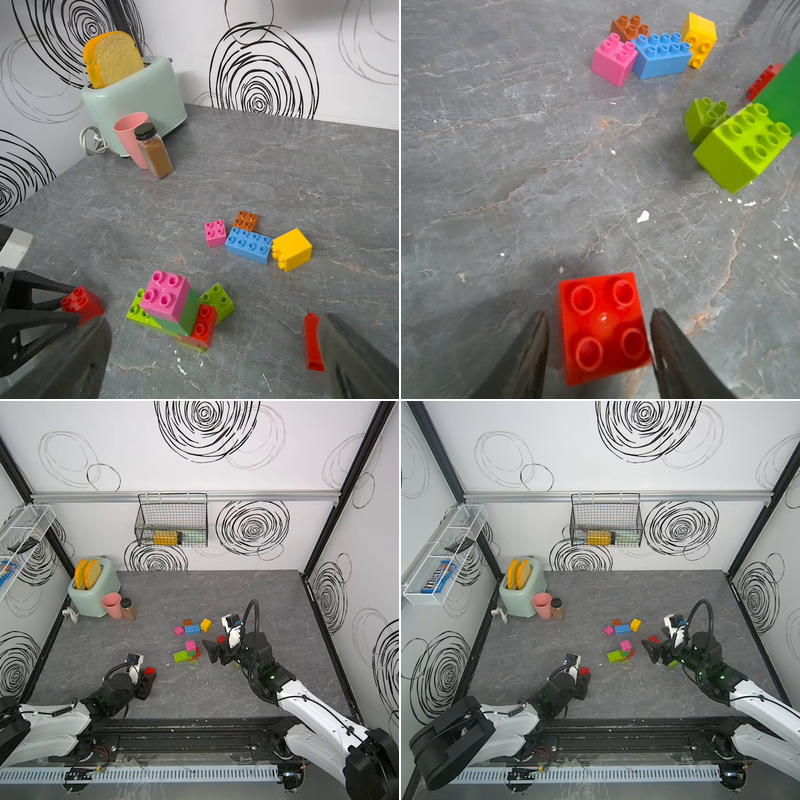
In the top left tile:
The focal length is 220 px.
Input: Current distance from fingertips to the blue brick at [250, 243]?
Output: Roughly 22.4 centimetres.
